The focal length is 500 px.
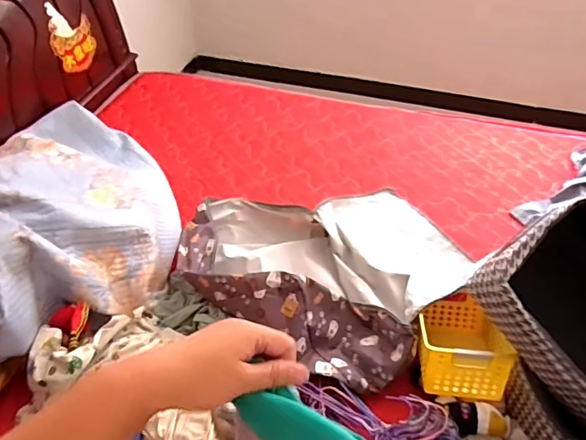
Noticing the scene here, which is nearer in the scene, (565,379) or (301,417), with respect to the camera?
(301,417)

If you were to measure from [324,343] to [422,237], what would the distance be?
428 millimetres

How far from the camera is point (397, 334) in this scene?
107.4cm

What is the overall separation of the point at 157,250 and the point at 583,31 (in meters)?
2.19

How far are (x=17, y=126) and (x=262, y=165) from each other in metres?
0.75

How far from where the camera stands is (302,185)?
5.197 ft

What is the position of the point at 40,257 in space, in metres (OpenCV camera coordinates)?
(-0.555, 0.083, 1.095)

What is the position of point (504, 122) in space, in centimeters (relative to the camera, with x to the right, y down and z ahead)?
(74.4, -34.1, 177.9)

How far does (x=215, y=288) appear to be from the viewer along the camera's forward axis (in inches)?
43.91

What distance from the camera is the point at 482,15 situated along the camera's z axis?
8.056ft

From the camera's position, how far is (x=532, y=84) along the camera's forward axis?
2.53 metres

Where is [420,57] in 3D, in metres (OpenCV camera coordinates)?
(0.665, -0.841, 2.656)

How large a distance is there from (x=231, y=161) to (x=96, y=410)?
1382 millimetres

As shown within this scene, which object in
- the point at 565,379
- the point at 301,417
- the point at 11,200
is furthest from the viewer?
the point at 11,200

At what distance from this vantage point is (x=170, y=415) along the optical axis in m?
0.91

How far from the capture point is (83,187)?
126.1 centimetres

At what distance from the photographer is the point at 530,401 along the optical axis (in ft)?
3.05

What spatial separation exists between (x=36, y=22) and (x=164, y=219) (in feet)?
2.38

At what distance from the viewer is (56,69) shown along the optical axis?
1.61 meters

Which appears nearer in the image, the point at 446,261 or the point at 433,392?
the point at 433,392

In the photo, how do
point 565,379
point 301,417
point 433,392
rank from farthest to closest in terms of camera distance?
point 433,392, point 565,379, point 301,417

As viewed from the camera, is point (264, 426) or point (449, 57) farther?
point (449, 57)

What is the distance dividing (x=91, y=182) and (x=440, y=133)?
1.13 m
